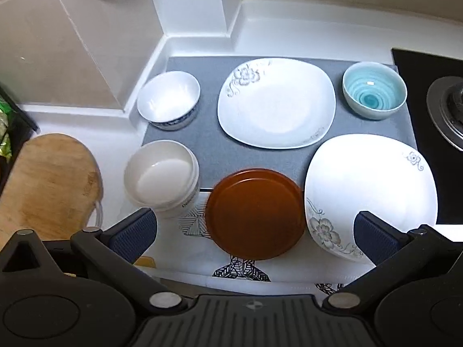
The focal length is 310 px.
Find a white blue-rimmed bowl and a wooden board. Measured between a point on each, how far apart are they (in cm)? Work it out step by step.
White blue-rimmed bowl: at (168, 105), depth ≈ 53.3 cm
Wooden board: at (44, 190), depth ≈ 48.5 cm
Offset across the image ≈ 30.2 cm
Depth offset = 53.3 - 48.5 = 4.8 cm
Total distance = √(offset across the image² + depth offset²) = √(30.2² + 4.8²) = 30.6 cm
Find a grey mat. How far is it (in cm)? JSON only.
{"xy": [214, 153], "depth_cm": 51.1}
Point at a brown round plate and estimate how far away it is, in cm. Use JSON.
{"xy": [257, 214], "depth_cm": 44.1}
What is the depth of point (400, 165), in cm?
45.8
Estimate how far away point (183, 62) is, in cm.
63.0
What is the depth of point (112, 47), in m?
0.454
